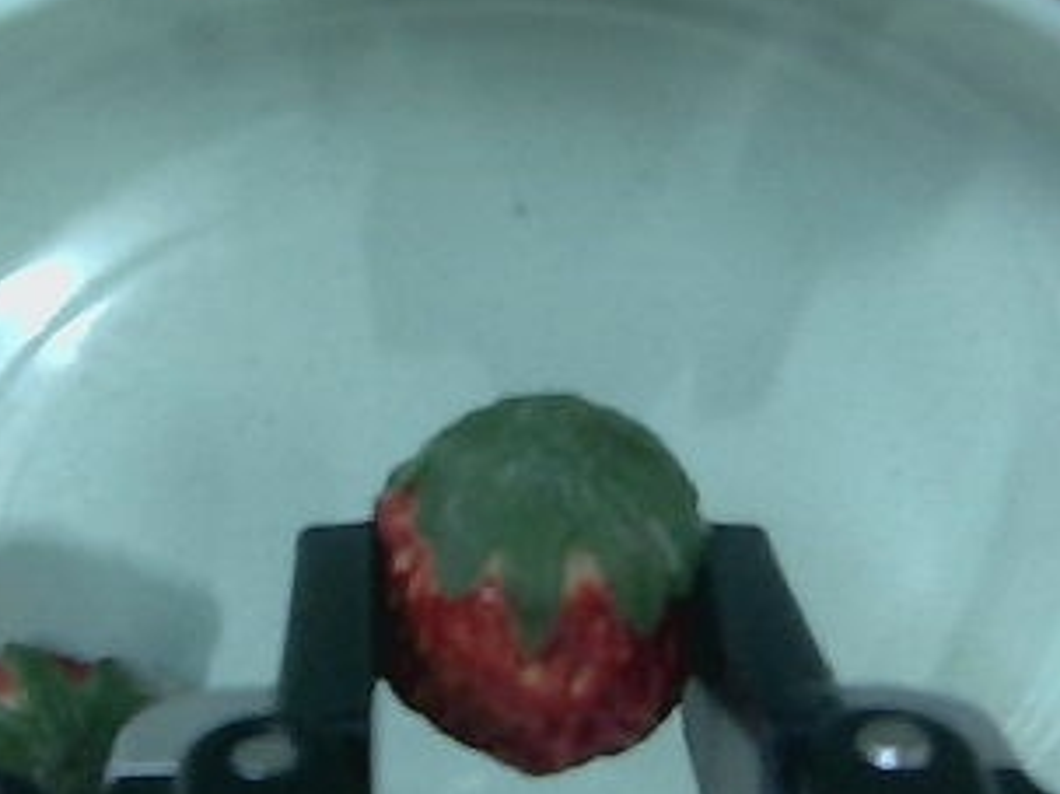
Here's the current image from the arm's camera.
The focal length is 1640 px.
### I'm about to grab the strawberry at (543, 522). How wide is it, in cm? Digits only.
2.7

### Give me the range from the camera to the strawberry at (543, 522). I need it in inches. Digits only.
5.5

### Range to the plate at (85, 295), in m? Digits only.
0.161

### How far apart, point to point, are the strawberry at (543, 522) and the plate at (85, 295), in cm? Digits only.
5.2

